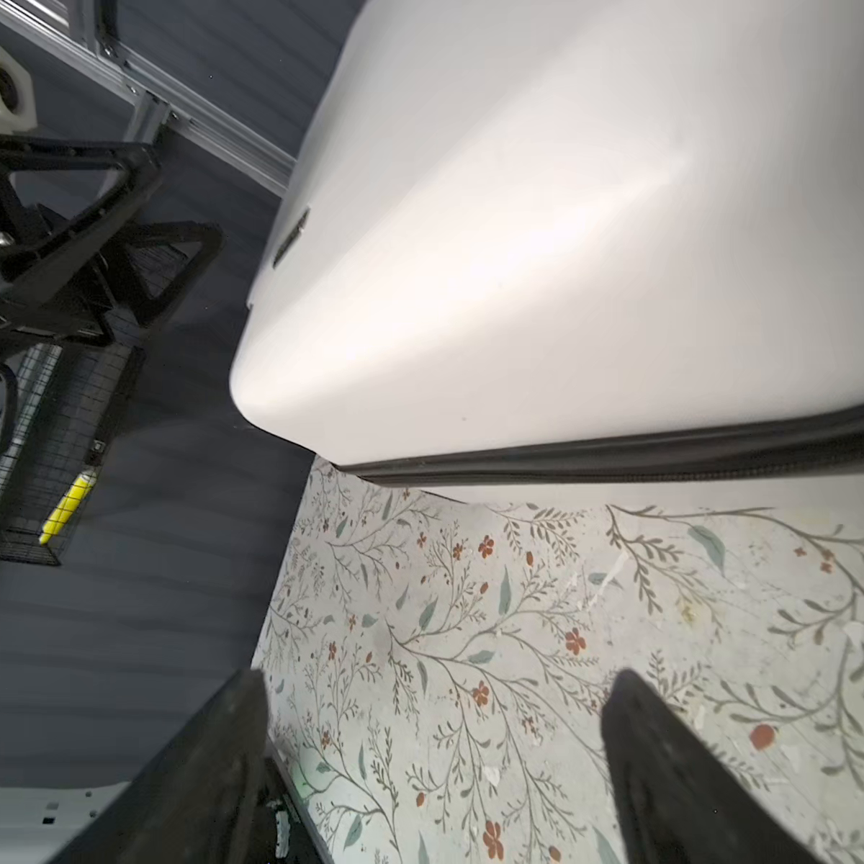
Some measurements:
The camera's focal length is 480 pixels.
Left or right of the claw is the luggage? Reply in plain English. Right!
Ignoring left-right and up-down, how far ahead of the fingers along the tool axis is the luggage? Give it in cm. Reply in plain English. Something like 1.4 cm.
up/down in my cam frame to face the luggage
Reply in plain English. Up, toward the luggage.
